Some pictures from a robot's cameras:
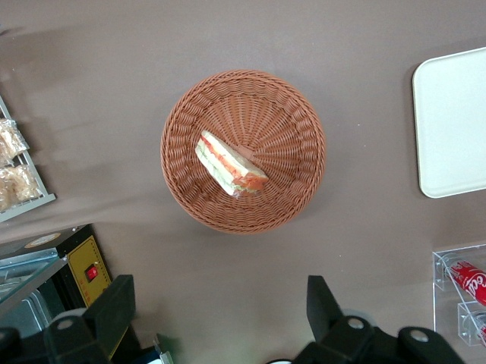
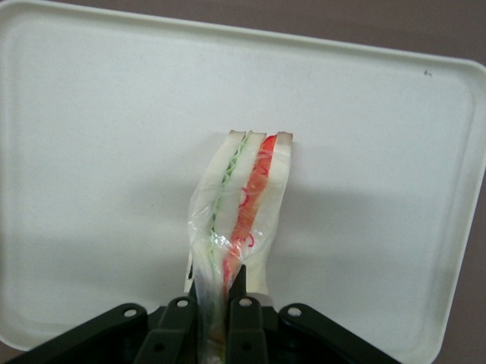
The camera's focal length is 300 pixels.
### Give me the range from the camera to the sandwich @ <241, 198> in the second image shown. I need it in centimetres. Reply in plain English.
That's 16.2cm.

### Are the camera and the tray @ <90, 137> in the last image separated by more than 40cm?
nope

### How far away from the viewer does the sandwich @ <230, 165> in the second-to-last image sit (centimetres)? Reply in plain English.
Approximately 47.1cm.

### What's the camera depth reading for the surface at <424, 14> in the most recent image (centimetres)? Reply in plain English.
It's roughly 22.0cm from the lens.

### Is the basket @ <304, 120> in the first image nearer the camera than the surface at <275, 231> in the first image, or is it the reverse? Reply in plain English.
The basket @ <304, 120> in the first image is closest.

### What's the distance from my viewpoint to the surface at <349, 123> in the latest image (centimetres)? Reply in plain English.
22.9cm or so.

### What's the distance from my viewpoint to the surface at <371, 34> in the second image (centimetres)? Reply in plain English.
Maybe 22.1cm.

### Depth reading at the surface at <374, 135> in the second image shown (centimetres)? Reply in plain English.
The camera is 23.1cm from the surface at <374, 135> in the second image shown.

